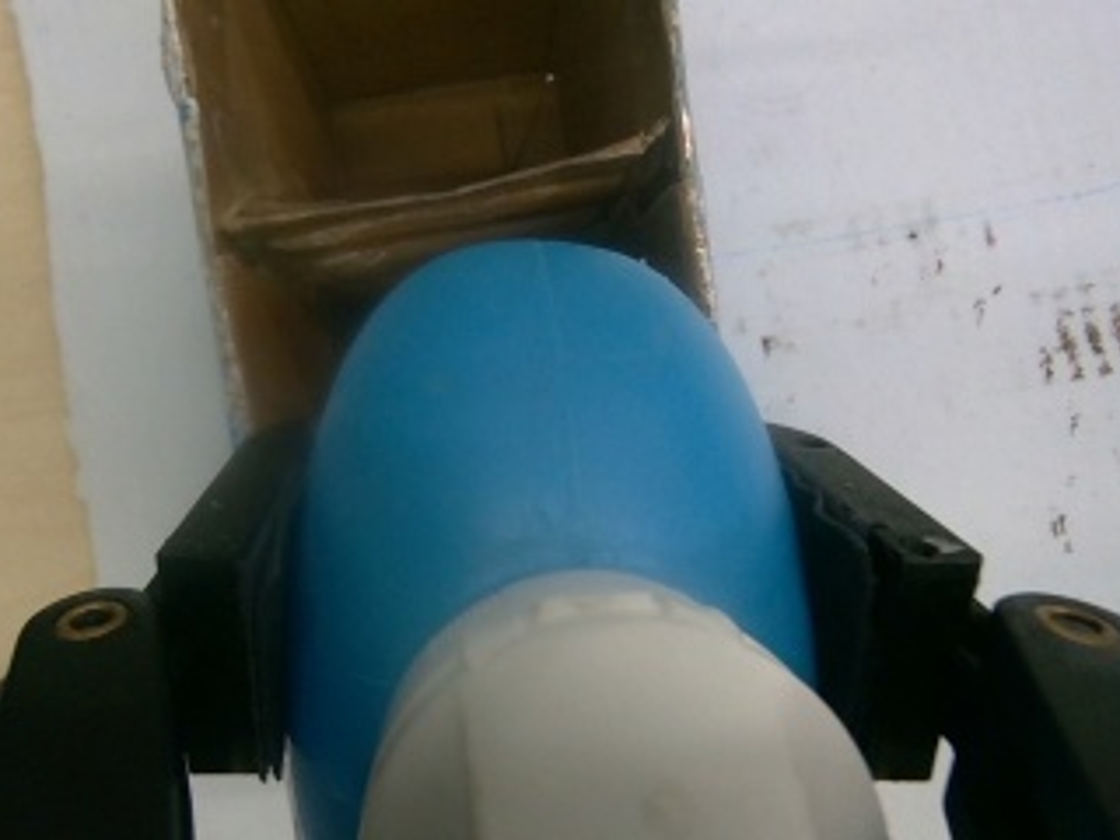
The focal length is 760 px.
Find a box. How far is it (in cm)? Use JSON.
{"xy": [411, 127], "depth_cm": 32.5}
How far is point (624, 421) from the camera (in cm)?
8.1
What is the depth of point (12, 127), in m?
0.35
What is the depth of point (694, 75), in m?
0.32
